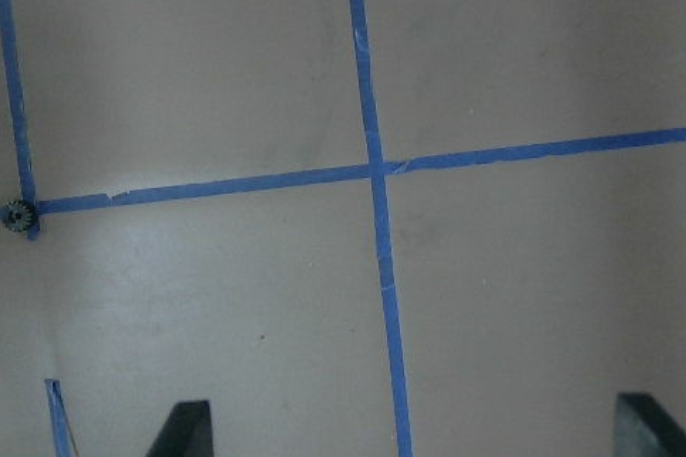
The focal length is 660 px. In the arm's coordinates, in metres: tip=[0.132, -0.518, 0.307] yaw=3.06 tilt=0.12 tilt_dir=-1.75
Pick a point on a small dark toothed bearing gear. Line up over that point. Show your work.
Small dark toothed bearing gear: at (20, 215)
Spot straight below the gripper: (374, 257)
Offset right in the image ≈ -0.248 m
Offset up in the image ≈ 0.037 m
Image right, in the arm's axes = (cos(yaw), sin(yaw)) = (cos(3.06), sin(3.06)) = (-0.997, 0.082)
Image up, in the arm's axes = (-sin(yaw), cos(yaw)) = (-0.082, -0.997)
Move = offset right × image right + offset up × image up = -0.248 × (-0.997, 0.082) + 0.037 × (-0.082, -0.997) = (0.244, -0.057) m
Target = tip + move = (0.132, -0.518) + (0.244, -0.057) = (0.376, -0.575) m
Length of the move = √(0.244² + (-0.057)²) = 0.251 m
Lined up before moving (within 0.02 m)? 0.251 ≥ 0.02, so no
